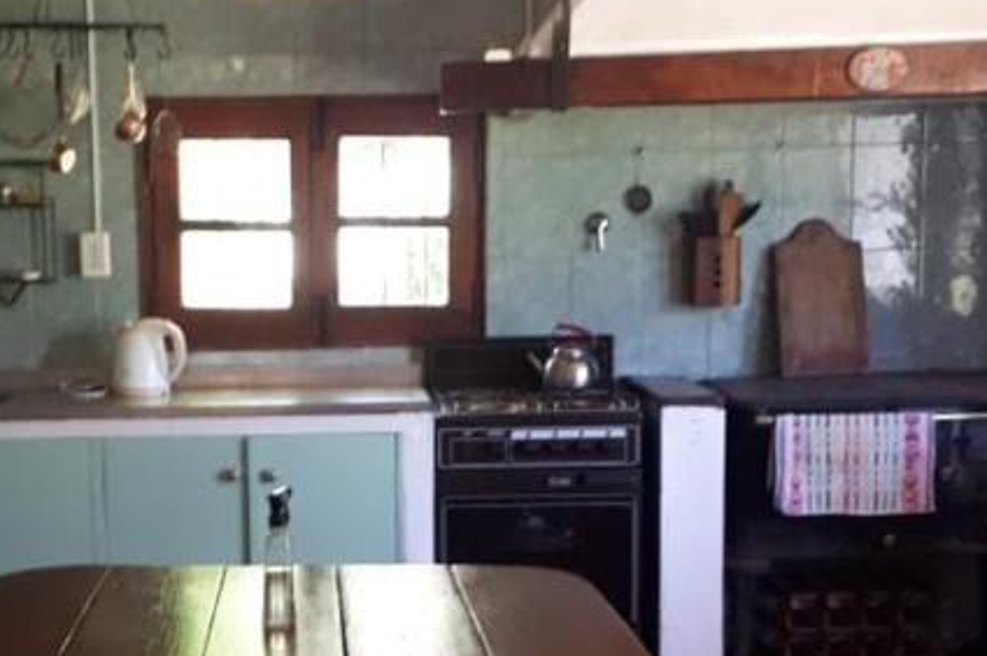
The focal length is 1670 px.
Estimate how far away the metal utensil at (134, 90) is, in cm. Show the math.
Endpoints: (136, 53), (121, 142)
Actual size ≈ 25.1 cm
Apparent size = √((136 − 121)² + (142 − 53)²) = 90 px
Depth = focal length × actual size ÷ apparent size = 1670 × 25.1 ÷ 90 = 465.7 cm
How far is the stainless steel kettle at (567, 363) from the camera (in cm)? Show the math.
Endpoints: (532, 359), (599, 359)
Actual size ≈ 18.8 cm
Apparent size = 599 − 532 = 67 px
Depth = focal length × actual size ÷ apparent size = 1670 × 18.8 ÷ 67 = 468.6 cm
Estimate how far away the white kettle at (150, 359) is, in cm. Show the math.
Endpoints: (150, 316), (150, 402)
Actual size ≈ 24.0 cm
Apparent size = 402 − 316 = 86 px
Depth = focal length × actual size ÷ apparent size = 1670 × 24.0 ÷ 86 = 466.0 cm
